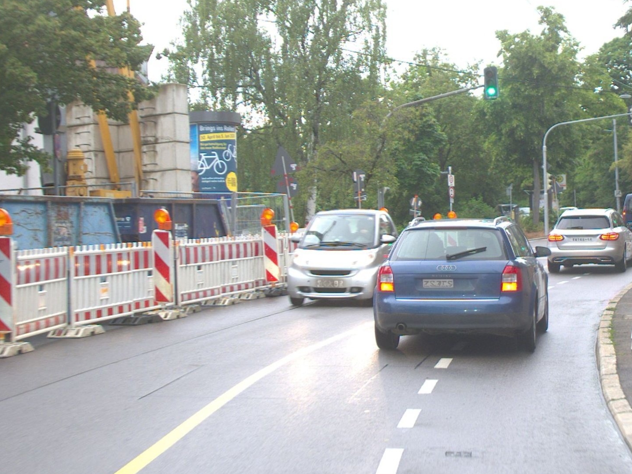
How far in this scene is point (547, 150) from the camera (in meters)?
78.5

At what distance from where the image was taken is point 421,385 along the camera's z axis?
516 inches

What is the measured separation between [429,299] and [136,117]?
13.1 m

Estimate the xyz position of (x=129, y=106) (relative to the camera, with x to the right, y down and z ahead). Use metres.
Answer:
(-3.32, -2.32, 27.02)

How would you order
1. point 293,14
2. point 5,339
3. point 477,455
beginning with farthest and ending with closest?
point 293,14
point 5,339
point 477,455

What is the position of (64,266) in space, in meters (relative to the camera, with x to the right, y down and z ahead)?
(-2.99, 0.35, 18.03)

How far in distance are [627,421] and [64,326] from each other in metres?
8.96

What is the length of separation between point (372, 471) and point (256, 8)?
162ft

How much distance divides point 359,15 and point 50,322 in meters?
40.0

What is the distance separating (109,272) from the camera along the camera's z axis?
19.3m

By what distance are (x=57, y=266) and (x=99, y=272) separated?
5.21ft

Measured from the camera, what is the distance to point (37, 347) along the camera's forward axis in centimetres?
1646

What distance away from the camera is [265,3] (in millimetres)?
56895

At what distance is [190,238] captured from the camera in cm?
2471

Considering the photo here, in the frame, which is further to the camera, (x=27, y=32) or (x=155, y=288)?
(x=27, y=32)

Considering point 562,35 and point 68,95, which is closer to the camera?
point 68,95

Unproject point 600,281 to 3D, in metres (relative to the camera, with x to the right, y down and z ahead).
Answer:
(5.74, 0.89, 30.33)

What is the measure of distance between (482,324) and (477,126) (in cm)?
6448

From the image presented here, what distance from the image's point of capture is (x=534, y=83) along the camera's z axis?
78751 mm

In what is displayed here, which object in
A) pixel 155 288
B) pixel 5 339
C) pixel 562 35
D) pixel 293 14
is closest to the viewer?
pixel 5 339

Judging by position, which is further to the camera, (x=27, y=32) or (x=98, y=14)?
(x=98, y=14)

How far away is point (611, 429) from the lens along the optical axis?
34.2 feet

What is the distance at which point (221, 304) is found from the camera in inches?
968
